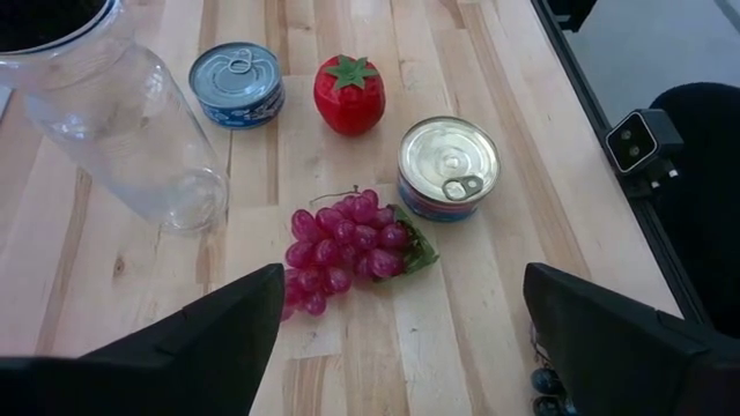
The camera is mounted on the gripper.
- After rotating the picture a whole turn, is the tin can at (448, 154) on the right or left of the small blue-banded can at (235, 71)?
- right
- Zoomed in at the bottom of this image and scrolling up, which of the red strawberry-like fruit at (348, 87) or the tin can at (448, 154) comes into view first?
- the tin can
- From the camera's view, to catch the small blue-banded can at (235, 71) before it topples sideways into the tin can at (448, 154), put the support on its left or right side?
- right
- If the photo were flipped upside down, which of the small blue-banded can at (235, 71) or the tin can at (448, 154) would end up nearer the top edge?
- the tin can
